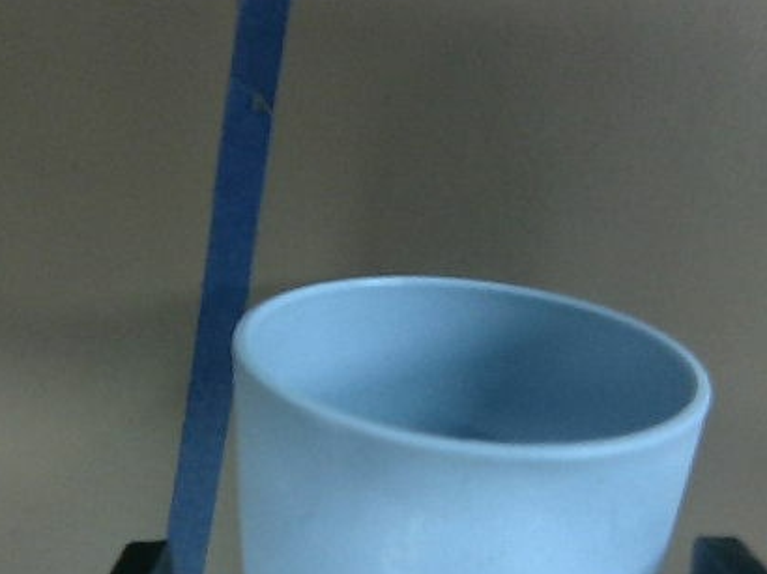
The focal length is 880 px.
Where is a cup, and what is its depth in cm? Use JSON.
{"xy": [468, 451], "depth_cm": 12.3}
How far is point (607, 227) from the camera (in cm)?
18.3
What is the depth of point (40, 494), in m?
0.20
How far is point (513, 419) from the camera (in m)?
0.18
